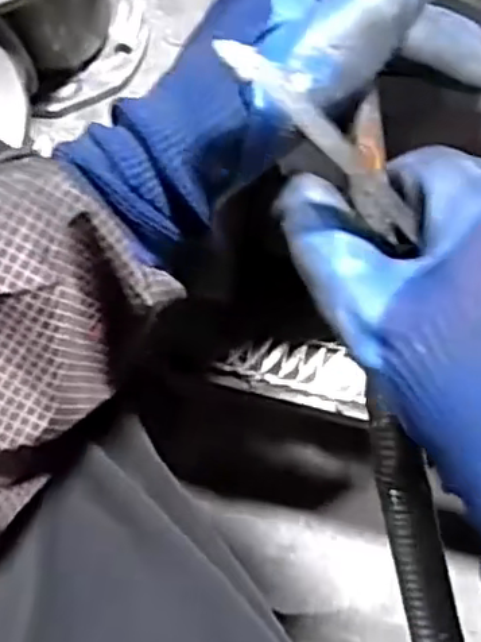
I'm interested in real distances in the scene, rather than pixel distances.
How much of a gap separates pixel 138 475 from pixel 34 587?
2.35 inches

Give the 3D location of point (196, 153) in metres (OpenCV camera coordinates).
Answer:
(-0.015, -0.055, 0.260)

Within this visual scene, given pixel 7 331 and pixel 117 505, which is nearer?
pixel 7 331

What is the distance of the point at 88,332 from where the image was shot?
0.907ft

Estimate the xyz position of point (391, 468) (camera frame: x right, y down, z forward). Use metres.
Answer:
(0.058, 0.056, 0.311)

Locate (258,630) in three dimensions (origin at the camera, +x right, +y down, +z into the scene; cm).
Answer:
(0.9, 13.8, 37.4)

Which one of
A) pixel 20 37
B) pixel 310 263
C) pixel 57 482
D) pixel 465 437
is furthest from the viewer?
pixel 20 37

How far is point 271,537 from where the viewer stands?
2.335ft

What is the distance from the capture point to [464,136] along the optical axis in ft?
1.238

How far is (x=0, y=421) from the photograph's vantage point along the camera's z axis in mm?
260

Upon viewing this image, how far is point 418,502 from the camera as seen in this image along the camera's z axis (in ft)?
1.037

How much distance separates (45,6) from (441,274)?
22.13 inches

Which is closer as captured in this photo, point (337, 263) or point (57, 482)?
point (337, 263)

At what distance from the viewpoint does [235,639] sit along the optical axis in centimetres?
36.9

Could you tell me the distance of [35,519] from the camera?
326 millimetres

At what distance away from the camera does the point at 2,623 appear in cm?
31.6

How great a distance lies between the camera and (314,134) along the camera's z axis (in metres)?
0.243

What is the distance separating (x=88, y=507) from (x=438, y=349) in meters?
0.166

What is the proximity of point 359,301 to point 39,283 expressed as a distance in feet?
0.334

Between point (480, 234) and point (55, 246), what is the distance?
0.134 m

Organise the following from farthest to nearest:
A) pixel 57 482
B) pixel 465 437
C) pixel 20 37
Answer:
1. pixel 20 37
2. pixel 57 482
3. pixel 465 437

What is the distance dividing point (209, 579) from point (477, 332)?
18.4 centimetres

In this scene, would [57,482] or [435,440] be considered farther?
[57,482]
